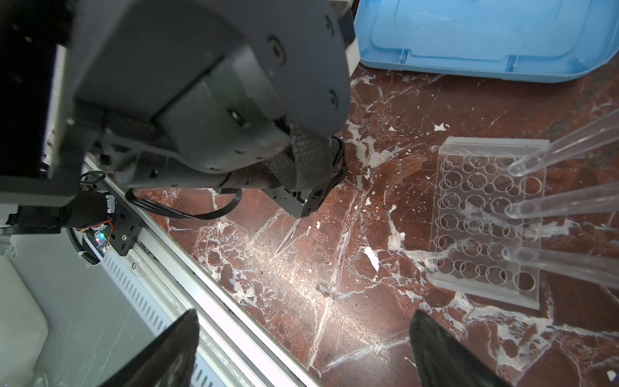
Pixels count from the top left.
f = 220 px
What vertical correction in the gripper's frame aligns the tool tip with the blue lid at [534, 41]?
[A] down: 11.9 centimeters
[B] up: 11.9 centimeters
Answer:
B
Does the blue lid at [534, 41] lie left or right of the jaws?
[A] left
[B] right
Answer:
B
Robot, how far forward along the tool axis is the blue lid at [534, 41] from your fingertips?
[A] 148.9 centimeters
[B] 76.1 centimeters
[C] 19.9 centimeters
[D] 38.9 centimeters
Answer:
C
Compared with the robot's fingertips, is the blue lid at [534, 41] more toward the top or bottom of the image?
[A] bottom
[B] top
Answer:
B
